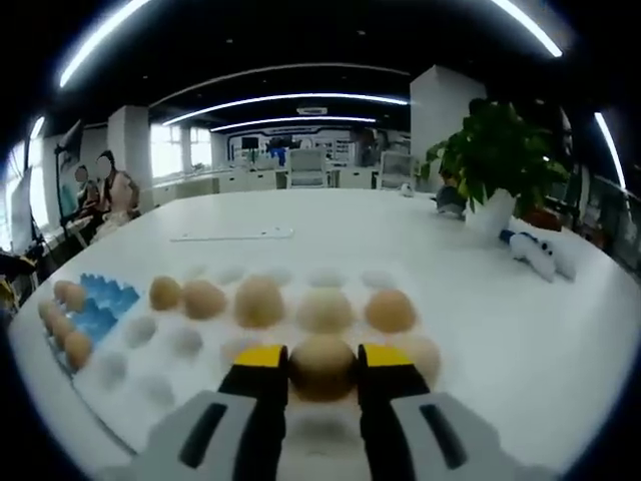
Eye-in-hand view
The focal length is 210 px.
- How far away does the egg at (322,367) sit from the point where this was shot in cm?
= 9.1
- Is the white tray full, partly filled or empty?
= Partly filled
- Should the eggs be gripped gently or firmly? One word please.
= Gently
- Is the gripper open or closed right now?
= It's closed around an egg.
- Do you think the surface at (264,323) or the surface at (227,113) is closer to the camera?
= surface at (264,323)
